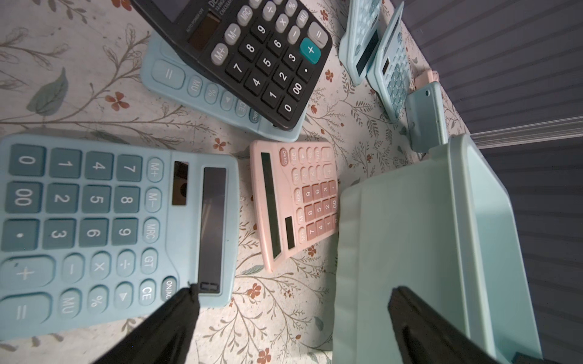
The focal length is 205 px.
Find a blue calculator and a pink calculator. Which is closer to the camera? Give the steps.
Blue calculator: pixel (94, 220), depth ≈ 14.5 cm
Pink calculator: pixel (292, 202), depth ≈ 23.2 cm
Compare the depths: 14.5 < 23.2
Answer: blue calculator
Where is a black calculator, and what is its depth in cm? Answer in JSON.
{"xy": [251, 53], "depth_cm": 17.3}
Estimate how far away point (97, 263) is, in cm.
14.5
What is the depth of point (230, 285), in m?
0.18
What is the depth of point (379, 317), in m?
0.19
